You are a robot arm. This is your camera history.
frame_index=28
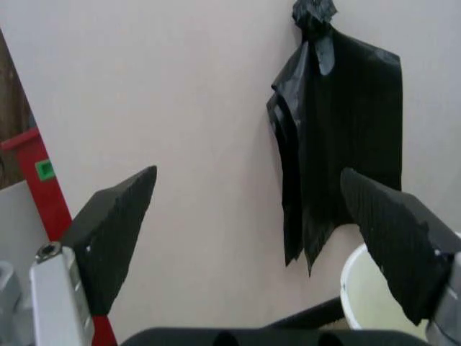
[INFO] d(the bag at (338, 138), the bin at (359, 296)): 253 mm
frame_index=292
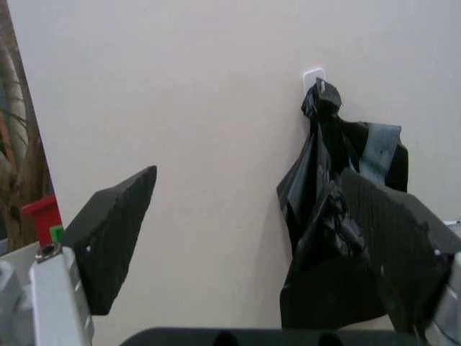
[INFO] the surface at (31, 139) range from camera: 840 mm
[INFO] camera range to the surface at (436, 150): 544 mm
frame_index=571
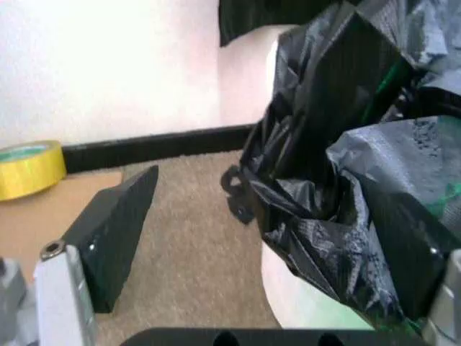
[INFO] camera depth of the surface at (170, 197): 497 mm
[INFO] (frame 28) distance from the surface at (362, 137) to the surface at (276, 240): 272 mm
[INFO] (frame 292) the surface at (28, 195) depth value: 852 mm
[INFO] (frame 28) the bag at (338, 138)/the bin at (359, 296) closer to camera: the bin
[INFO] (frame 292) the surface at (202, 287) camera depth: 560 mm
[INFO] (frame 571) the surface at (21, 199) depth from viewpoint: 415 mm
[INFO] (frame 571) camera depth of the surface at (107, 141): 523 mm
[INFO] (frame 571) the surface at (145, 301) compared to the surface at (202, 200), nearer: the surface at (145, 301)
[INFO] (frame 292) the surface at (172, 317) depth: 565 mm
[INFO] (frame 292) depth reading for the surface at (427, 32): 524 mm
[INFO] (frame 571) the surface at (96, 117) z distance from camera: 486 mm
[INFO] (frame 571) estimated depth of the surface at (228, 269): 402 mm
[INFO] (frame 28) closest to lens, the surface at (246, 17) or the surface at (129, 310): the surface at (246, 17)
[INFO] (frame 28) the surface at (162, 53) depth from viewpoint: 499 mm
